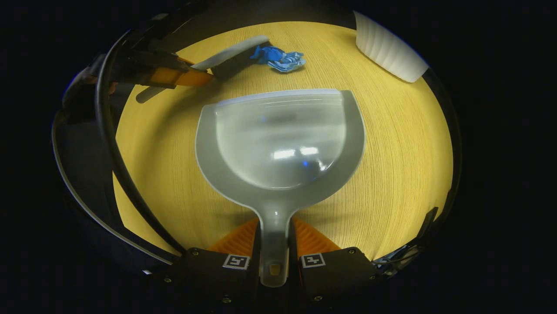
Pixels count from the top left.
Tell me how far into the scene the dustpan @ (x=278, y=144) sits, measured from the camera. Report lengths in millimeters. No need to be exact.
~156 millimeters
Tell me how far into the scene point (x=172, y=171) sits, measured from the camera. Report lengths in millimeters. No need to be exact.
~182 millimeters
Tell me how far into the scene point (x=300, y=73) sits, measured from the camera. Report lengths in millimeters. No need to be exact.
~179 millimeters
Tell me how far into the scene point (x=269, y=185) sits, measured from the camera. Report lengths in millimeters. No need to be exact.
~152 millimeters
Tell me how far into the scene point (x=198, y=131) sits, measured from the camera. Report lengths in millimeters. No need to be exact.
~139 millimeters
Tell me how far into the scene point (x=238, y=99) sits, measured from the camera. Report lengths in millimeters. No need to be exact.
~160 millimeters
